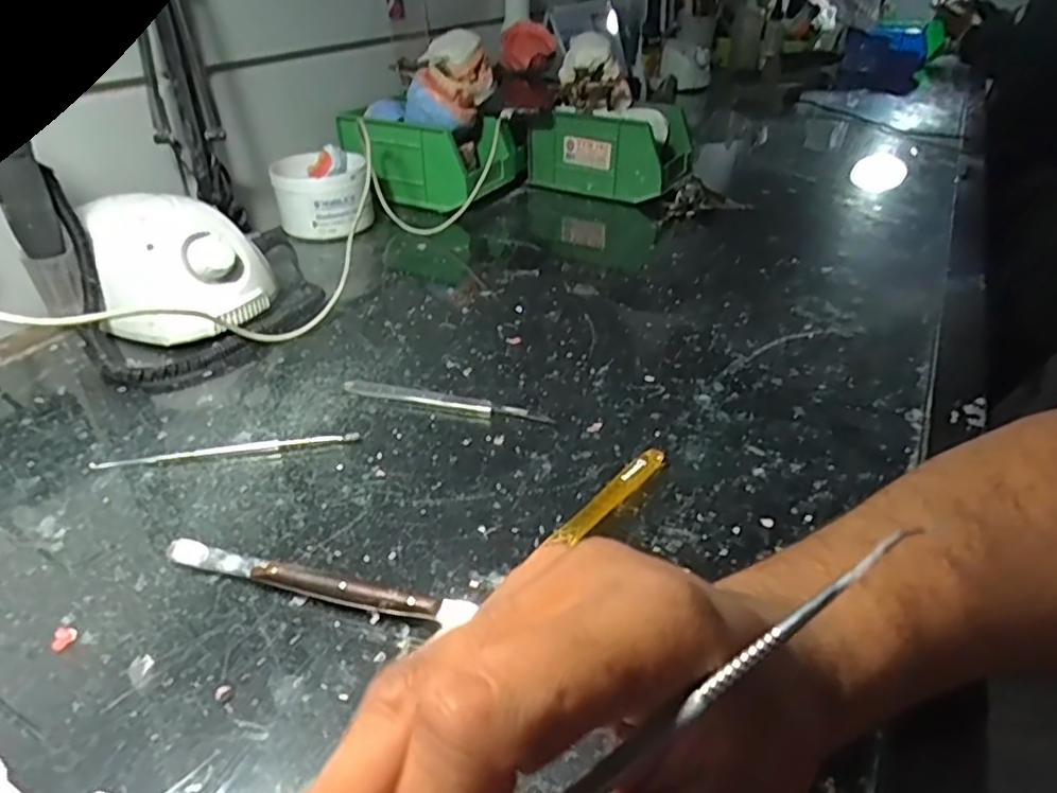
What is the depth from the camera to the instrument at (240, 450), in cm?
37.7
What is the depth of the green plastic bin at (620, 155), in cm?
76.9
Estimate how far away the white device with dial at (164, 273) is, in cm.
48.8
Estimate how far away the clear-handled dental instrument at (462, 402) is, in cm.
41.6
